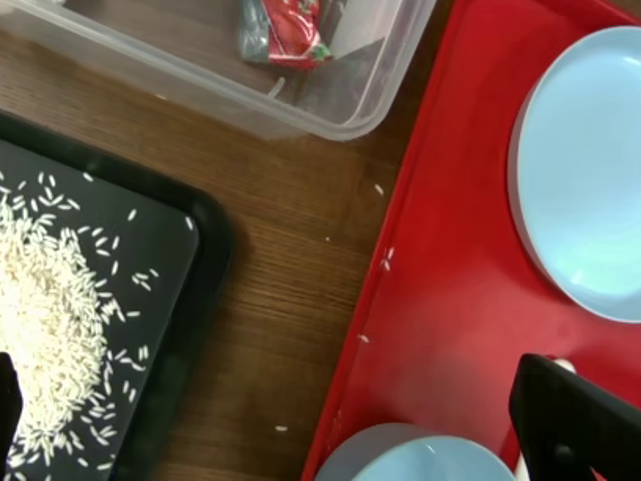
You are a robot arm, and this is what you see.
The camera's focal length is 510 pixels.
To grab the light-blue bowl located at x=626, y=151, do I steer left or right? Answer in a sentence.
For alignment with the light-blue bowl located at x=626, y=151, the direction of travel is right.
Give me the depth of the light-blue bowl located at x=626, y=151. A rough figure will do. Answer in a sentence.
In this image, the depth of the light-blue bowl located at x=626, y=151 is roughly 34 cm.
